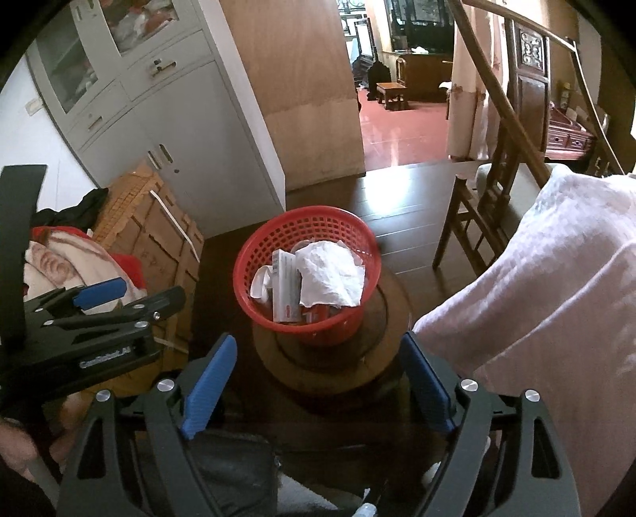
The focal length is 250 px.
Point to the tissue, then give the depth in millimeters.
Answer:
(332,275), 304 millimeters

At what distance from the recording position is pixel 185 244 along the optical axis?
3.413 ft

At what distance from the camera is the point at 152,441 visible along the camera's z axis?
0.137ft

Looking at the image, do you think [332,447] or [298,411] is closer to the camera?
[332,447]

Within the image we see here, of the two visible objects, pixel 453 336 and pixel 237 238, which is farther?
pixel 237 238

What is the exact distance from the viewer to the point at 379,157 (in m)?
1.677

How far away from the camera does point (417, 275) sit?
946 mm

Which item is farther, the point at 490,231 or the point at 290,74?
the point at 290,74

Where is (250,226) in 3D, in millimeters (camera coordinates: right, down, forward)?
(-363, -234, 1246)

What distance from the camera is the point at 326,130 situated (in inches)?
49.22

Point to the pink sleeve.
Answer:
(556, 298)

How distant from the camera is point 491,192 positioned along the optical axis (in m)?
0.432

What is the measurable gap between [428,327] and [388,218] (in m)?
0.992

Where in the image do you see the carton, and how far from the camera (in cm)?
[286, 290], 34.0 cm

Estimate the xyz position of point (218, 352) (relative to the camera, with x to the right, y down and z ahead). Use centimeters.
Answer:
(-4.2, 3.4, 9.1)

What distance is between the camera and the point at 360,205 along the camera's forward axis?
1.271 metres

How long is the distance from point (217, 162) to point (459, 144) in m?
1.593

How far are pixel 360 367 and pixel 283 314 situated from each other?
19.5cm

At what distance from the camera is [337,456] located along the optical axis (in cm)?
58.5

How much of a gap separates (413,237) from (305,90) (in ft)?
3.096

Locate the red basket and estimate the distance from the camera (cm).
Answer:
(346, 235), 39.1 cm
